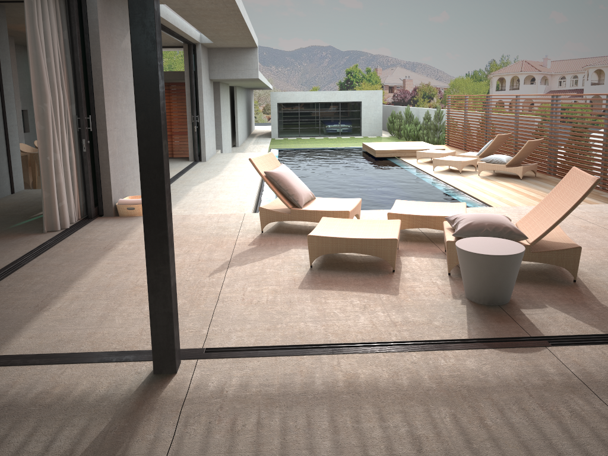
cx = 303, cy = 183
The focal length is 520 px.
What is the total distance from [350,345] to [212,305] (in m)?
1.16

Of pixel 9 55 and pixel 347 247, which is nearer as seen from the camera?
pixel 347 247

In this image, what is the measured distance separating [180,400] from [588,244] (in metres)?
4.29

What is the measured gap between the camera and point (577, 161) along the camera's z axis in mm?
10253

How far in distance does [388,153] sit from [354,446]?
42.9ft

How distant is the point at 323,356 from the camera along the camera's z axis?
297cm

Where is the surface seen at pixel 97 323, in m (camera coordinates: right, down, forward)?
(-1.38, 0.93, 3.51)

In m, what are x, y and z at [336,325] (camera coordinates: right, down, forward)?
(0.21, 0.92, 3.41)

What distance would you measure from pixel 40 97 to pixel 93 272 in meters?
2.30

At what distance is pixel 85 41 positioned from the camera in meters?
6.36

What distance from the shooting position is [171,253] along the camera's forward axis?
2.76 m

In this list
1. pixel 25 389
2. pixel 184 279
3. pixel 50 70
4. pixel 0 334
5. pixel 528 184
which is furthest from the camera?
pixel 528 184

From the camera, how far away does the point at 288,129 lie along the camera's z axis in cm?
3210

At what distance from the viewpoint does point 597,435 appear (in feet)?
7.37

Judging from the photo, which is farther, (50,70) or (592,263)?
(50,70)

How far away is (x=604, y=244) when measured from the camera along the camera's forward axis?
5131 millimetres

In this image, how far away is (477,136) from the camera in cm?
1547

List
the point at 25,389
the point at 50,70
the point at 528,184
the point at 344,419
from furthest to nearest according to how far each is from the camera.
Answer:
the point at 528,184 → the point at 50,70 → the point at 25,389 → the point at 344,419

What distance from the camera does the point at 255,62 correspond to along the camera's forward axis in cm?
1589

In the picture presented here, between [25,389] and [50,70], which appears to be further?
[50,70]

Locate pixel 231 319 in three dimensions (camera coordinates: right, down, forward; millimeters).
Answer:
(-487, 913, 3543)

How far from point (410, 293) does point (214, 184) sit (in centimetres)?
746

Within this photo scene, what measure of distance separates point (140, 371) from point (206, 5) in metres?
6.94
